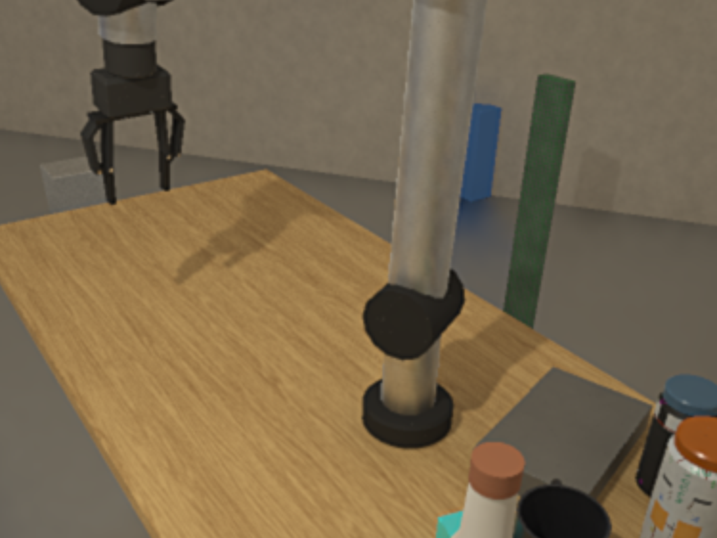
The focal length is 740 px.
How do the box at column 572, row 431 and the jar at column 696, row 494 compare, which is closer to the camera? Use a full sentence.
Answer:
The box at column 572, row 431 and the jar at column 696, row 494 differ in depth, and the closer of them is the jar.
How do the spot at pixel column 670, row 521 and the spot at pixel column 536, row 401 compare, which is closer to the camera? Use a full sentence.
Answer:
The spot at pixel column 670, row 521 and the spot at pixel column 536, row 401 differ in depth, and the closer of them is the spot at pixel column 670, row 521.
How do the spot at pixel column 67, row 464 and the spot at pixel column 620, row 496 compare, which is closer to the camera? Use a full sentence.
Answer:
The spot at pixel column 67, row 464 and the spot at pixel column 620, row 496 differ in depth, and the closer of them is the spot at pixel column 620, row 496.
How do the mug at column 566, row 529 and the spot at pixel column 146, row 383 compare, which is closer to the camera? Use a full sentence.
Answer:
The mug at column 566, row 529 and the spot at pixel column 146, row 383 differ in depth, and the closer of them is the mug at column 566, row 529.
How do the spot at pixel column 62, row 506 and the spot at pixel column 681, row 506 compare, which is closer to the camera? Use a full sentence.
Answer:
The spot at pixel column 62, row 506 and the spot at pixel column 681, row 506 differ in depth, and the closer of them is the spot at pixel column 681, row 506.
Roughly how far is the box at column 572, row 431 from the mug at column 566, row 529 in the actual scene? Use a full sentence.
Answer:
The box at column 572, row 431 and the mug at column 566, row 529 are 15.7 cm apart.
